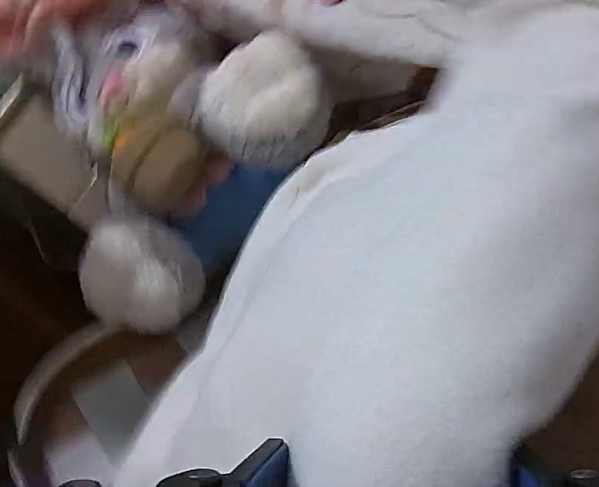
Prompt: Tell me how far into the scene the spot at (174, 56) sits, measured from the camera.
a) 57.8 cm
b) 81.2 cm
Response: a) 57.8 cm

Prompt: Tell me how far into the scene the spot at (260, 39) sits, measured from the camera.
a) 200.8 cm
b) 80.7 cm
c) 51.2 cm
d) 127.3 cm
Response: c) 51.2 cm

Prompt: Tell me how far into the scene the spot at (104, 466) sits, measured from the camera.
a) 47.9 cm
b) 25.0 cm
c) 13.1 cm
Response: a) 47.9 cm

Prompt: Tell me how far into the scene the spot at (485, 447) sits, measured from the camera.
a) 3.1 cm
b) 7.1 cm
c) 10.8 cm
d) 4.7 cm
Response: c) 10.8 cm

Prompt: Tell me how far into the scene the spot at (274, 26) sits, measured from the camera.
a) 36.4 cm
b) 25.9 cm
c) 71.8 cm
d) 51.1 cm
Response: d) 51.1 cm

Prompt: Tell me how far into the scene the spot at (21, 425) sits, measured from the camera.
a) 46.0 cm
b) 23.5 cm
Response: a) 46.0 cm

